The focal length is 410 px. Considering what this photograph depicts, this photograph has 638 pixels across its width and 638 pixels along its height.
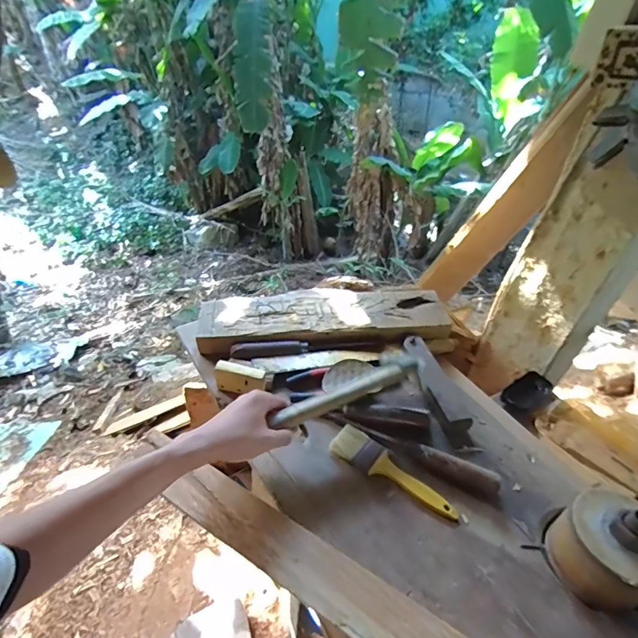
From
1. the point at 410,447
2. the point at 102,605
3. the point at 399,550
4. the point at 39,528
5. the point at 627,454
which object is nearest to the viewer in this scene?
the point at 39,528

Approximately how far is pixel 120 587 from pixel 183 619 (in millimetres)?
209

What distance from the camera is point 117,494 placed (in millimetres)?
424

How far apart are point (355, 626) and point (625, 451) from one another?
509mm

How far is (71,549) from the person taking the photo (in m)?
0.413

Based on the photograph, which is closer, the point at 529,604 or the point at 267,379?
the point at 529,604

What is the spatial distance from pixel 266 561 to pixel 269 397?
7.21 inches

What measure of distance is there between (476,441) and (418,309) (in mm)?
269

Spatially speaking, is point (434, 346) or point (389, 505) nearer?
point (389, 505)

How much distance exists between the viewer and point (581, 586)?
42.9cm

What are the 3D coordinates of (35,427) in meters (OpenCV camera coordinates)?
(-1.256, 0.478, 1.805)

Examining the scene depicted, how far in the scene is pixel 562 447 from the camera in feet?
2.236

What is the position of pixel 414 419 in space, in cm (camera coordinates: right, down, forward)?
(14.1, 14.8, 60.3)

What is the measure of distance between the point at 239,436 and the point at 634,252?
2.092ft

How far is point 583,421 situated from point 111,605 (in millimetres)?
1210

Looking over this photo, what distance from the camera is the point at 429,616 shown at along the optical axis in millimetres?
423

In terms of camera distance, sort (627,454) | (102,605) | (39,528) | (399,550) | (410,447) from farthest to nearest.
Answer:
1. (102,605)
2. (627,454)
3. (410,447)
4. (399,550)
5. (39,528)

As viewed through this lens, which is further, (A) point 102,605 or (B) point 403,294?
(A) point 102,605

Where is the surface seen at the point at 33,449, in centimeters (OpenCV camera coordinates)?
(-117.1, 53.3, 167.2)

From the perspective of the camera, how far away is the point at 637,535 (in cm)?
40.9

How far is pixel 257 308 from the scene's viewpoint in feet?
2.465

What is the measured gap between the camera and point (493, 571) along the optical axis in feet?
1.511

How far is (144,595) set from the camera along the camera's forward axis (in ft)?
3.564
